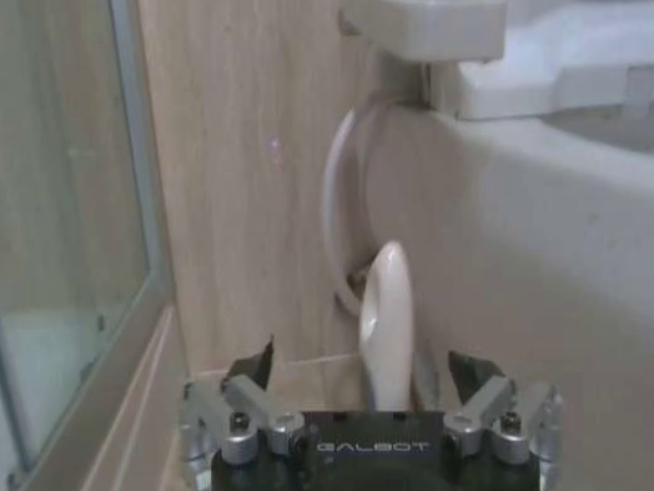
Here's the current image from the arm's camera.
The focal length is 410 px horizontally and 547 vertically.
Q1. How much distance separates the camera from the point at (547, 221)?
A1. I'd estimate 9.6in.

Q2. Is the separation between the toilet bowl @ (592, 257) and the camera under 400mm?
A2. Yes

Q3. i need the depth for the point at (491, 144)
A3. It's roughly 11.2in from the lens.

